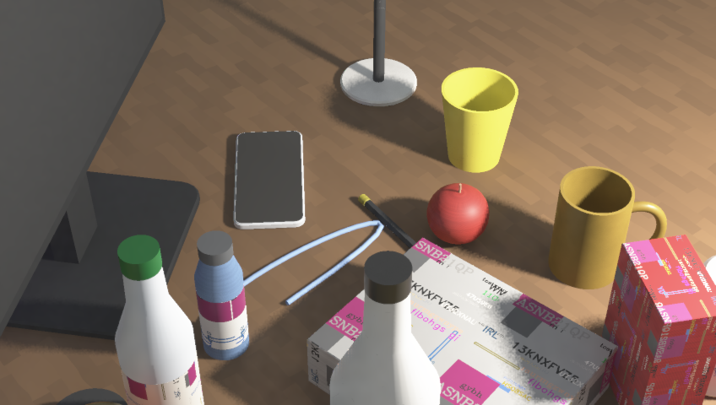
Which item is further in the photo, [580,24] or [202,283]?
[580,24]

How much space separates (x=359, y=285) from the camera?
1.103 metres

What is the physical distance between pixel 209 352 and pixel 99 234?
19.6 centimetres

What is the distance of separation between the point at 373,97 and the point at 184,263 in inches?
12.82

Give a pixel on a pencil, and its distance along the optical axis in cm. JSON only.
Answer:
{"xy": [386, 220], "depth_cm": 115.8}

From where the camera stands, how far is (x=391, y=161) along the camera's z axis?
1.242 m

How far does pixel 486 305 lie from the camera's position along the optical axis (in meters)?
1.005

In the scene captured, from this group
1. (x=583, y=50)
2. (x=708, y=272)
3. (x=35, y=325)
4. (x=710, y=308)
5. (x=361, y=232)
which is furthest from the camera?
(x=583, y=50)

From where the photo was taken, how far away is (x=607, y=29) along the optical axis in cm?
143.5

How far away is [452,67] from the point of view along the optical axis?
4.507ft

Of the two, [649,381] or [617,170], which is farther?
[617,170]

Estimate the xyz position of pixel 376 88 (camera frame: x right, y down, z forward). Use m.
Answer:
(0.022, -0.134, 1.328)

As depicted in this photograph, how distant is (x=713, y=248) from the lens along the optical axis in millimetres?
1141

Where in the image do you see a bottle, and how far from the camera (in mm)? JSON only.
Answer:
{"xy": [154, 332], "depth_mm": 841}

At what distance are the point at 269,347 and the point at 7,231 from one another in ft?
0.868

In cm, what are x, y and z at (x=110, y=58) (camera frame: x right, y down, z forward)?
(-24.2, -14.1, 110.5)

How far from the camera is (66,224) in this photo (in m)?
1.075

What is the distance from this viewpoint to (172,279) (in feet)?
3.636

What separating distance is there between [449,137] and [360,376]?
1.685ft
